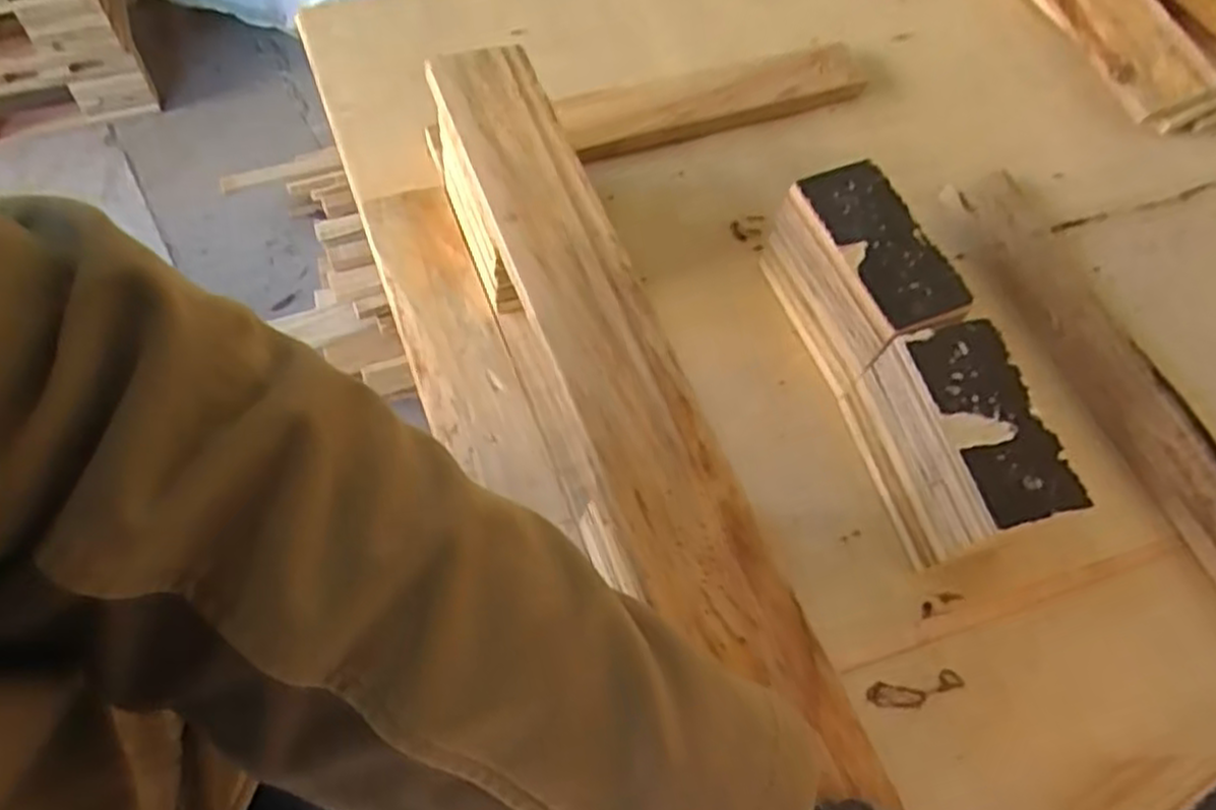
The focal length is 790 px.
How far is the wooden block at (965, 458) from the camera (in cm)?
46.5
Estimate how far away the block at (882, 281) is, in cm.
51.1
